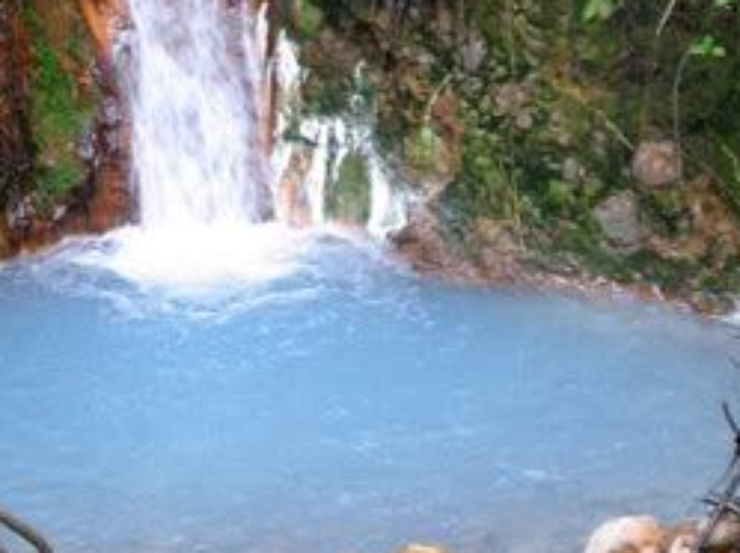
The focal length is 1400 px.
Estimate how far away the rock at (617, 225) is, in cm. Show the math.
Edge pixels: (609, 195), (633, 253)
Real size ~ 20.3 cm
Size in pixels = sqrt((633 - 609)**2 + (253 - 195)**2) = 63 px
Distance = focal length * real size / size in pixels = 1400 * 20.3 / 63 = 451.1 cm
